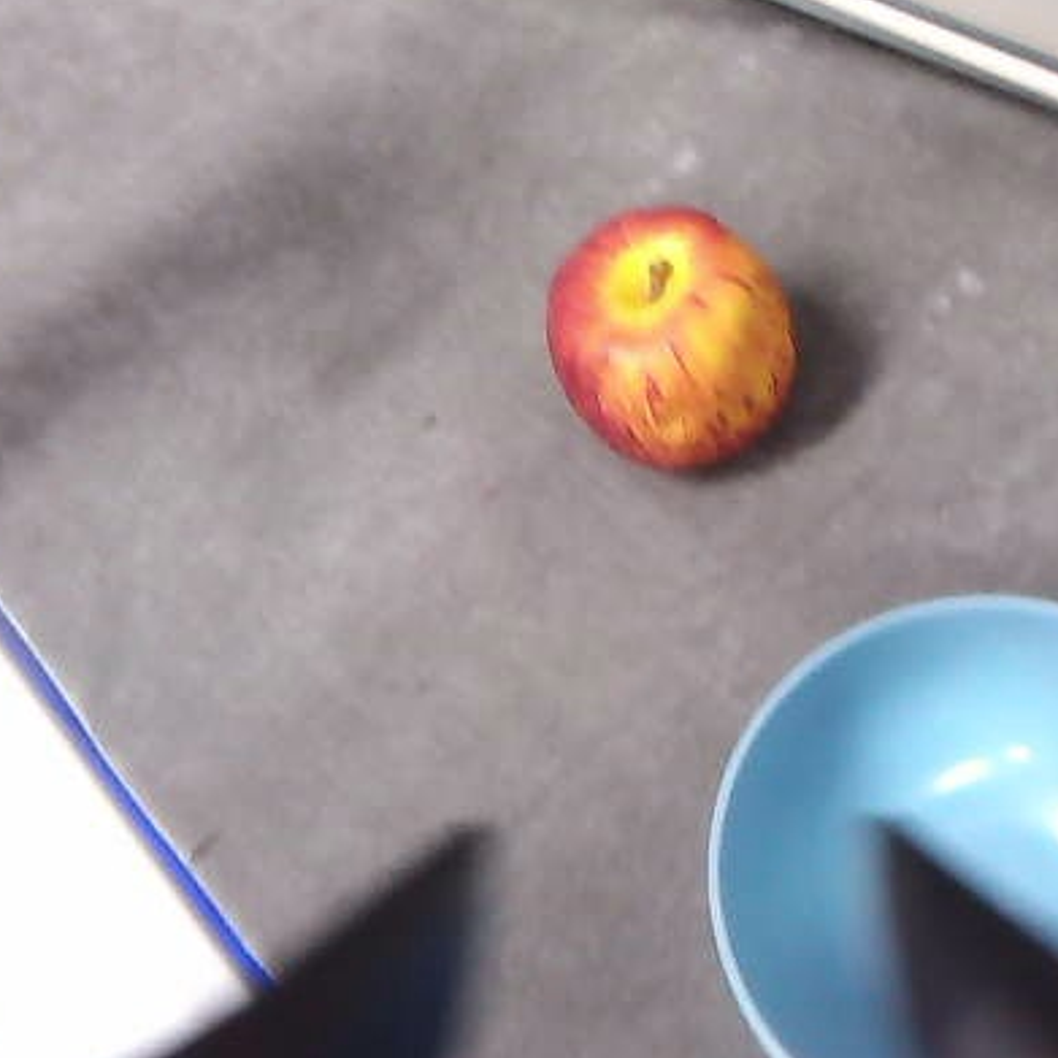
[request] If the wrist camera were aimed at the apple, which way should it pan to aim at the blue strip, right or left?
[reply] left
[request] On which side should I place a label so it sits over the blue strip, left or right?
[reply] left
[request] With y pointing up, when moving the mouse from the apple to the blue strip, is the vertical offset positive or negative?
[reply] negative
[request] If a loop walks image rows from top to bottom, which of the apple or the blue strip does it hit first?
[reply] the apple
